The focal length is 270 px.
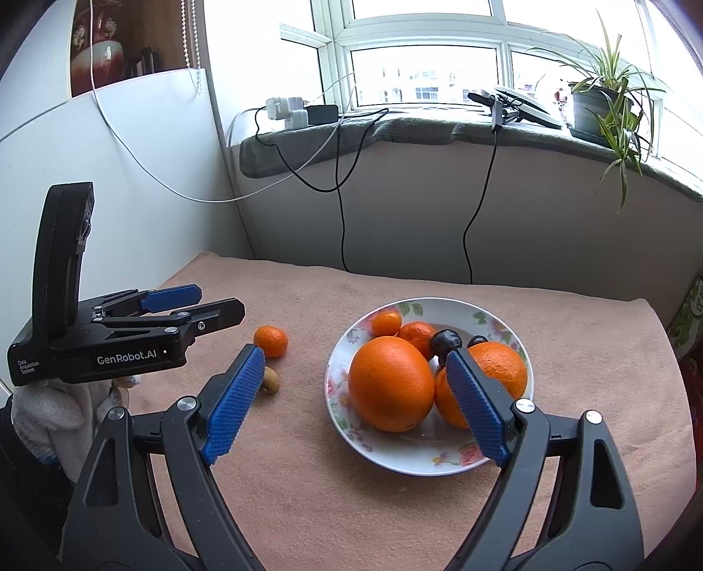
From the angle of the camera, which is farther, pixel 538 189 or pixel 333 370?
pixel 538 189

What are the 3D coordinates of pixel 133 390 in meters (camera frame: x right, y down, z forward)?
(-0.277, 0.144, 0.234)

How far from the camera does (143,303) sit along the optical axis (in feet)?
0.574

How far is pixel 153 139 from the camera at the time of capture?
1.090 ft

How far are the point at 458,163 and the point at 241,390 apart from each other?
1.367 ft

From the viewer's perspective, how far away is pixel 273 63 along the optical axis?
555 mm

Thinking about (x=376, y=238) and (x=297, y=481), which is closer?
(x=297, y=481)

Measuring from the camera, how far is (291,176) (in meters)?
0.485

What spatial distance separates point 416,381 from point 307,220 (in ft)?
1.395

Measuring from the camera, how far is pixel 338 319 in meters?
0.315

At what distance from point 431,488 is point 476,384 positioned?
0.137 m

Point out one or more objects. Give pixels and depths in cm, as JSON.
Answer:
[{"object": "loose tangerine", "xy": [270, 341], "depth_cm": 26.2}, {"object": "largest orange", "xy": [391, 382], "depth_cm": 16.9}]

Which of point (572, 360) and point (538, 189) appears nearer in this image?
point (572, 360)

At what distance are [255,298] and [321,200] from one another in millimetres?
230

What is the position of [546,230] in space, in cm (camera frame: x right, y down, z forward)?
(33.5, -8.1, 37.6)

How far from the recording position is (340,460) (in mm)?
180

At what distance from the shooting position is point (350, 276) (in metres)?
0.382

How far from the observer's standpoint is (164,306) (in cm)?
19.2
